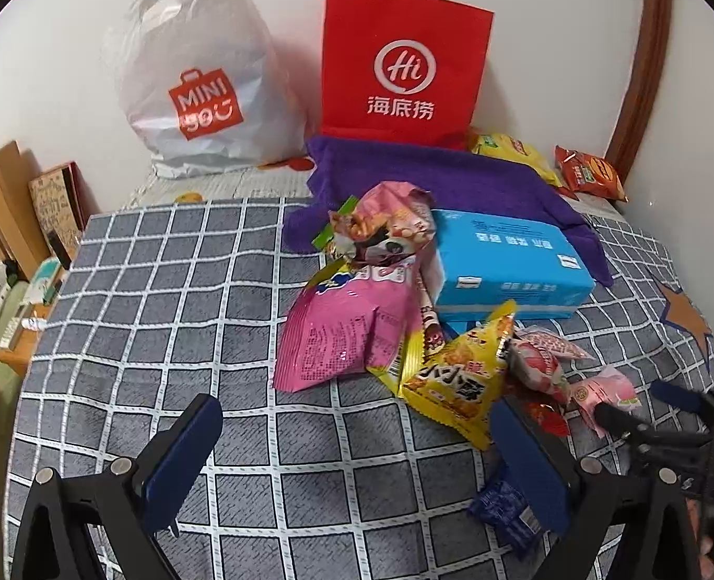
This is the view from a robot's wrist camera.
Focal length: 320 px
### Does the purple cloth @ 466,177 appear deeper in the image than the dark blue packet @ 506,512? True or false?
true

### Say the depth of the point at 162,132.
348 millimeters

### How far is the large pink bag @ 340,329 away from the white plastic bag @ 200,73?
365 millimeters

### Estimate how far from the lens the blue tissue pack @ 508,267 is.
226 millimeters

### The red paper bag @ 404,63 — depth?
360 millimeters

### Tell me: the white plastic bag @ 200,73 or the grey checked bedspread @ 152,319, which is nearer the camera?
the grey checked bedspread

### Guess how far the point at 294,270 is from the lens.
285 millimeters

